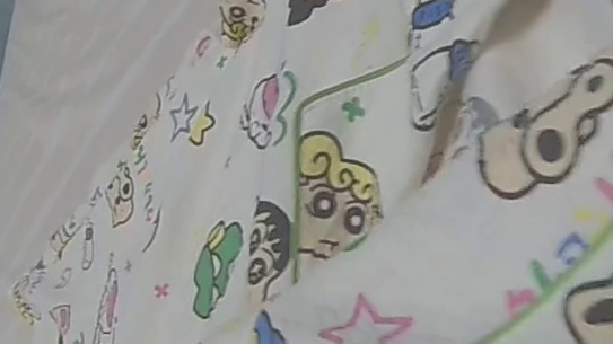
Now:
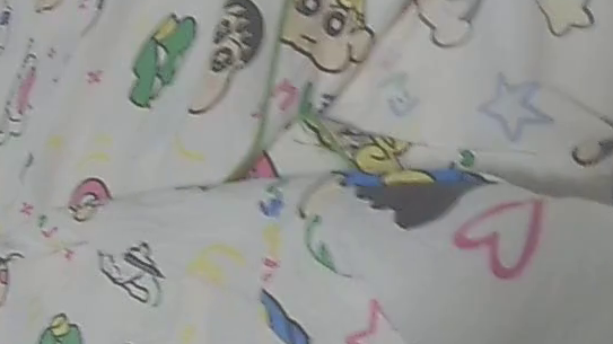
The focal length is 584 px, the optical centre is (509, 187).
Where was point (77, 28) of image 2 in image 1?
[144, 242]
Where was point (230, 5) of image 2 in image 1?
[259, 211]
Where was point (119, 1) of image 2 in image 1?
[173, 213]
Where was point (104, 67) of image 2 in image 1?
[169, 279]
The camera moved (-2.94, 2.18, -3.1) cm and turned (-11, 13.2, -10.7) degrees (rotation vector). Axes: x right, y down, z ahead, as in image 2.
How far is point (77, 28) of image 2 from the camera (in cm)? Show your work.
Match in image 1: (144, 242)
Lens distortion: too large to triangulate
Estimated depth ≈ 28.7 cm
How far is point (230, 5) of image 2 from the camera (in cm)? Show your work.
Match in image 1: (259, 211)
Lens distortion: too large to triangulate
Estimated depth ≈ 22.4 cm
